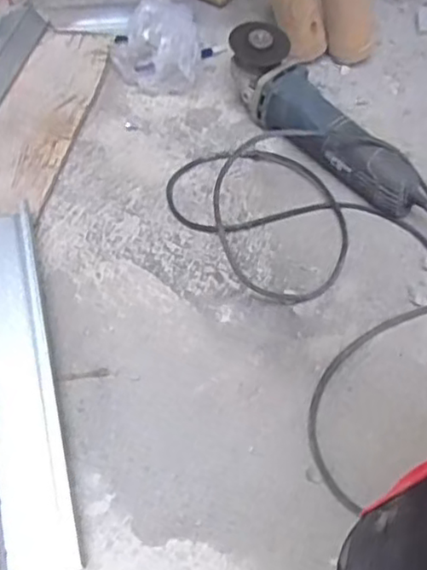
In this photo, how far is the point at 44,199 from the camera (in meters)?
0.765

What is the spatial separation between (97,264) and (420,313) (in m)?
0.349

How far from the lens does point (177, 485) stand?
0.606m

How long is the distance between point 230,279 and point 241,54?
262mm

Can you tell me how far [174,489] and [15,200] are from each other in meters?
0.371

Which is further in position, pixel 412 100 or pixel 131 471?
pixel 412 100

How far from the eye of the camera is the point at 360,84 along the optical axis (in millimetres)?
873

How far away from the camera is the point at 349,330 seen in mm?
682

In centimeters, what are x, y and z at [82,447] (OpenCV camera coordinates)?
(-12.2, 15.1, 62.2)

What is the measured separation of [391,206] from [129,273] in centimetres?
30.1

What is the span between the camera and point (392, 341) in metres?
0.668

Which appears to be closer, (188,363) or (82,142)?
(188,363)

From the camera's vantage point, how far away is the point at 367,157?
737 mm

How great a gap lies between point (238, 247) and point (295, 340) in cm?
12.9

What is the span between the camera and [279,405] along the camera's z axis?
0.638 m

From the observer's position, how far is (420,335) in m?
0.677

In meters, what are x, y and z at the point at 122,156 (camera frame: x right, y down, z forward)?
(-0.109, -0.154, 0.814)

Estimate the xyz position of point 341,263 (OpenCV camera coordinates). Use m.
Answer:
(0.140, -0.023, 0.727)

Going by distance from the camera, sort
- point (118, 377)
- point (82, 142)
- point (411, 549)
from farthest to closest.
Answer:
point (82, 142)
point (118, 377)
point (411, 549)

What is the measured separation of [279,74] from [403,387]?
38.1 centimetres

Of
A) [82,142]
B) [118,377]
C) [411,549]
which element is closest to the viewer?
[411,549]

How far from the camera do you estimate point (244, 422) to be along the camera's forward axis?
2.083ft

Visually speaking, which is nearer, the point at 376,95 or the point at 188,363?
the point at 188,363
